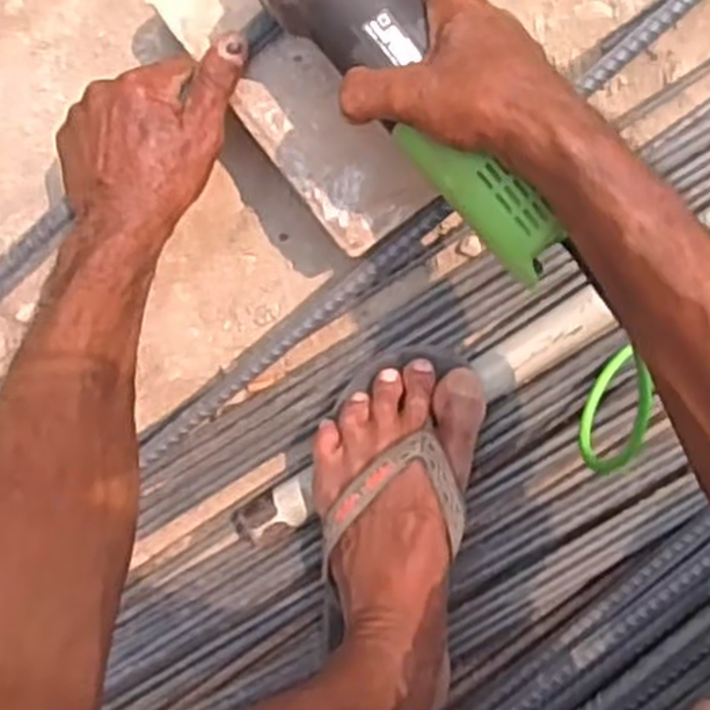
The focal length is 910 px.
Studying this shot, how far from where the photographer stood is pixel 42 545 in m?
0.382

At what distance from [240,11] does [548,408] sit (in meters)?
0.332

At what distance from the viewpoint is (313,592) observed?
675 mm

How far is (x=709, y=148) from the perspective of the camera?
0.593 metres

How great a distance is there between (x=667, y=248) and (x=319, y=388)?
336 mm

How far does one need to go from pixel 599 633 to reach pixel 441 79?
413 mm

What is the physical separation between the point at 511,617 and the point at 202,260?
33.2cm

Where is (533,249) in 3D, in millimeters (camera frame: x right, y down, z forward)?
(91, -54, 447)

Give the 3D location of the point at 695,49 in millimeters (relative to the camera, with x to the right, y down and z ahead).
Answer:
(237, -211, 584)

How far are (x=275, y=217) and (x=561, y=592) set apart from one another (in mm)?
333

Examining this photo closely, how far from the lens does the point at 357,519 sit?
59.9 centimetres

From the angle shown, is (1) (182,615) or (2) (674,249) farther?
(1) (182,615)

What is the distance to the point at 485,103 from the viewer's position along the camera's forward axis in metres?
0.395

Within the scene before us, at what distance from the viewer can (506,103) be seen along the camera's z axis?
39.0 centimetres

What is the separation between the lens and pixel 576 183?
376 millimetres

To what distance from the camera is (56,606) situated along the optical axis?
1.230 feet

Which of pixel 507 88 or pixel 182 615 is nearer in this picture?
pixel 507 88

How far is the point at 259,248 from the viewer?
0.646 metres

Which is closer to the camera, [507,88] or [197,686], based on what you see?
[507,88]

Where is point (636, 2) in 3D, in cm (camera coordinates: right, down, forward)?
(19.5, -24.4, 58.2)

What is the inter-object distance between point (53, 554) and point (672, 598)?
41.9 centimetres
